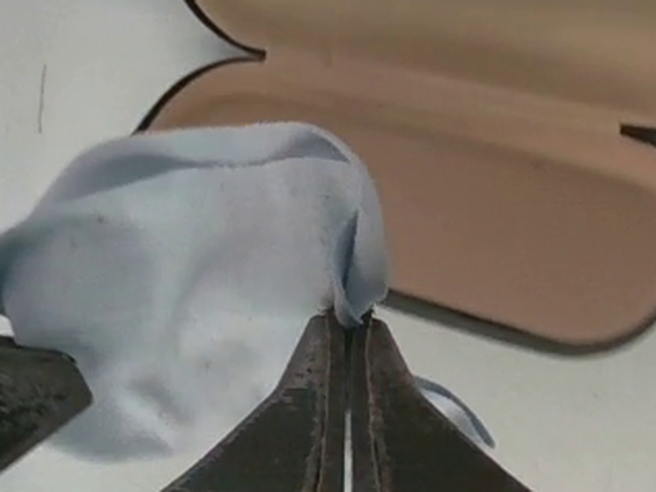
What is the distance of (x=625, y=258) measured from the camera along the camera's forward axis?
0.207 metres

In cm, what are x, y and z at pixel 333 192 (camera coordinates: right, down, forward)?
(0.1, -0.8, 14.0)

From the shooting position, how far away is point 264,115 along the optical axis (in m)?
0.262

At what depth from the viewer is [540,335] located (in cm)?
20.8

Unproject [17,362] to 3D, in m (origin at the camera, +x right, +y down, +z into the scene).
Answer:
(-0.060, 0.022, 0.174)

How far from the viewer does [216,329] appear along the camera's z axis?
6.33 inches

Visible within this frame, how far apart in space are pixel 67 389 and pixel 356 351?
0.260 ft

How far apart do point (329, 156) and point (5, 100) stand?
0.801 feet

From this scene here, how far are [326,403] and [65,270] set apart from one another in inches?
3.33

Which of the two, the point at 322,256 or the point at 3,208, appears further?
the point at 3,208

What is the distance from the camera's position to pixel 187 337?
0.538 ft

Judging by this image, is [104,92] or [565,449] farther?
[104,92]

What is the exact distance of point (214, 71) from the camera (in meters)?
0.272

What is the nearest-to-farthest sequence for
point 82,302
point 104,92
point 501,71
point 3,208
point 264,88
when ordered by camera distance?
point 82,302, point 501,71, point 264,88, point 104,92, point 3,208

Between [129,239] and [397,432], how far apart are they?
8.2 centimetres

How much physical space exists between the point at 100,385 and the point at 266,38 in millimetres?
127

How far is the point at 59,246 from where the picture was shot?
0.558 feet

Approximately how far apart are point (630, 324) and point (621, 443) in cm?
5.1

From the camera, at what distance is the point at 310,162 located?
0.462 feet

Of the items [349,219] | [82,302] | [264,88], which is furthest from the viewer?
[264,88]

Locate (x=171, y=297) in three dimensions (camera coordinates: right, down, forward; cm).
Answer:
(-2.8, 0.9, 16.2)

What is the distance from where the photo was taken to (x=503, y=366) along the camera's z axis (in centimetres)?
25.0

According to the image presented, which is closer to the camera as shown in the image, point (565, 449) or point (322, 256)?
point (322, 256)
